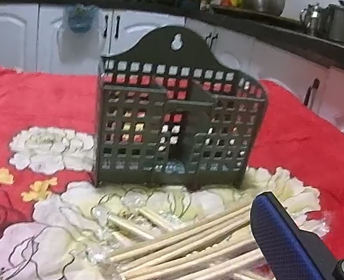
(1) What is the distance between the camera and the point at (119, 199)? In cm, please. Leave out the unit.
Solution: 31
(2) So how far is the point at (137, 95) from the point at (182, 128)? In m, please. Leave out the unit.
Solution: 0.08
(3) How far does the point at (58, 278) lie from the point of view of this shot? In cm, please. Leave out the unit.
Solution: 20
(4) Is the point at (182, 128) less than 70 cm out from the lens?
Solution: Yes.
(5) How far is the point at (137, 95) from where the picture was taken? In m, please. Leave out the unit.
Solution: 0.29
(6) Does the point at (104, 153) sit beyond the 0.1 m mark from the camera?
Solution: Yes.
